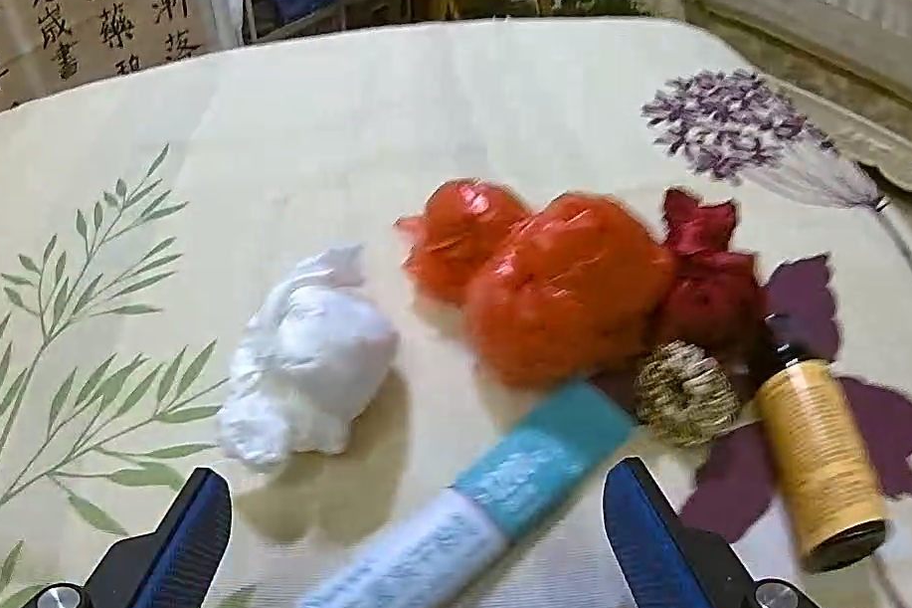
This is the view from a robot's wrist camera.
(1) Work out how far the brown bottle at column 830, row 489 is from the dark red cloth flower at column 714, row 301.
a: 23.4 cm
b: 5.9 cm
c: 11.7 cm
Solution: b
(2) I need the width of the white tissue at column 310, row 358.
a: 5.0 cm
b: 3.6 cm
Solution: b
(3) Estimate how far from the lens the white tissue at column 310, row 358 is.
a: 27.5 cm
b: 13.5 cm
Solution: b
